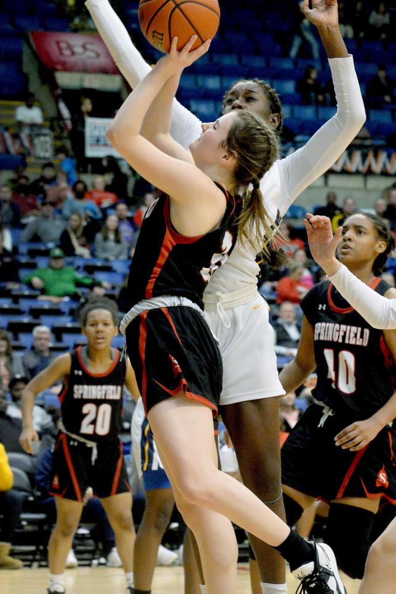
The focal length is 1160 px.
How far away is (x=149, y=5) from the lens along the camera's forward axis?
12.5 feet

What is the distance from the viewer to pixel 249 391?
4.19m

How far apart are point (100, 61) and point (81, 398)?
14020 millimetres

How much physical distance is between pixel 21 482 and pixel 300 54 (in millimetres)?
14326

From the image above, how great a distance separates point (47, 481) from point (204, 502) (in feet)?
22.9

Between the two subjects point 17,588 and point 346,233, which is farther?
point 17,588

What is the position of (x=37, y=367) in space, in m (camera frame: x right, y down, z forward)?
(-1.69, 0.74, 12.24)

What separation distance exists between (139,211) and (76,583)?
8316mm

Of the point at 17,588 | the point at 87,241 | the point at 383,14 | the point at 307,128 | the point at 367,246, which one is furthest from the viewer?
the point at 383,14

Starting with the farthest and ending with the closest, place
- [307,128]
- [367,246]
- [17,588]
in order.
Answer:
[307,128] → [17,588] → [367,246]

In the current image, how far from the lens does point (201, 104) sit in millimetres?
19855

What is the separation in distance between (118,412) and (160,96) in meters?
3.89

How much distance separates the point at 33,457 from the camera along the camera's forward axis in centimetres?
1086

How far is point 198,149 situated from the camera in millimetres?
3953

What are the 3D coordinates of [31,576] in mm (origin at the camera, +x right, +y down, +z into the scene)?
(-1369, 2294, 9509)

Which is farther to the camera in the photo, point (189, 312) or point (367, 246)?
point (367, 246)

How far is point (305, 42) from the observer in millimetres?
22904

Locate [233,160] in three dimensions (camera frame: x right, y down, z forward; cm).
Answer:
(12, -46, 391)

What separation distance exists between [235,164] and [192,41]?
1.43ft

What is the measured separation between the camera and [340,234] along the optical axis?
13.8ft

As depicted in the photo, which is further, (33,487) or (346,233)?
(33,487)

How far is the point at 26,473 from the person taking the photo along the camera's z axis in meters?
10.7

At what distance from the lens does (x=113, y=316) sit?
24.0 feet
